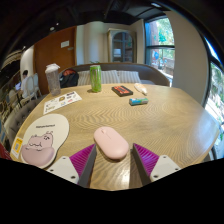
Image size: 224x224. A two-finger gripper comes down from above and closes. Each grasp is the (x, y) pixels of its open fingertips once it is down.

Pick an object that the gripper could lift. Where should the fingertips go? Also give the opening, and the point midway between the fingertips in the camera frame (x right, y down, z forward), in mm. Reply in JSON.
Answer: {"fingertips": [[96, 150], [123, 135]], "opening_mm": 81, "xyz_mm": [-4, 77, 206]}

